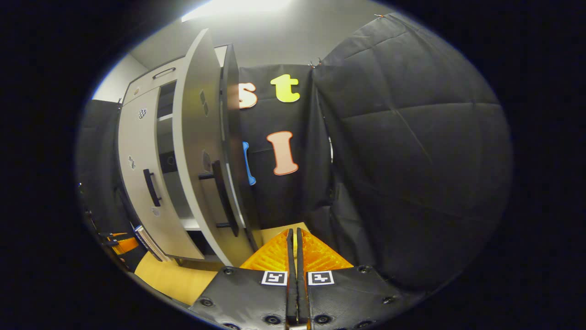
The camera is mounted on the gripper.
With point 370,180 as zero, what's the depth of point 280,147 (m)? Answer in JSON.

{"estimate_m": 0.286}

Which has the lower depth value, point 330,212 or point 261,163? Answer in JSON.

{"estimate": "point 261,163"}

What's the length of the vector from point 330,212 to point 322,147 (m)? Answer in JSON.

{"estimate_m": 0.532}

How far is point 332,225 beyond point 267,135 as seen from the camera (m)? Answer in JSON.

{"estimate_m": 0.138}

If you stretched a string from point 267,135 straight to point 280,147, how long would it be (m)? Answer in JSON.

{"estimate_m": 0.115}

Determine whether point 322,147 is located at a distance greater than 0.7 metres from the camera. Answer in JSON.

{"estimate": true}

